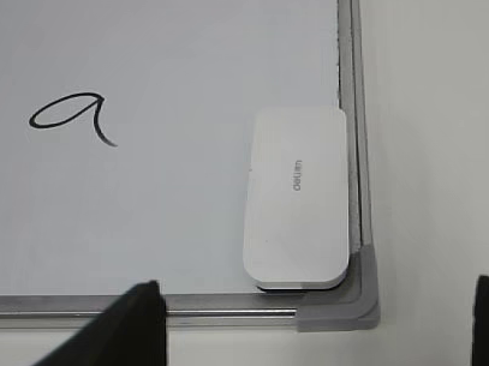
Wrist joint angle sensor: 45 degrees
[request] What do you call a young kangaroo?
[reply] A joey
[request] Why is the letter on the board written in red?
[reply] It isn't red; it's black.
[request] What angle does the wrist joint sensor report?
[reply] 45 degrees
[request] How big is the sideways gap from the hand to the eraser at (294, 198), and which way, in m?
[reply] Left 0.01 metres
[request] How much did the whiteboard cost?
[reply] I can't tell from the photo.
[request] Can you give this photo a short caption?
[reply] A white eraser rests near the corner of a whiteboard with a handwritten mark on it.
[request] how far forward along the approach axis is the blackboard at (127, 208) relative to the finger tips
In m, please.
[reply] 0.25 metres
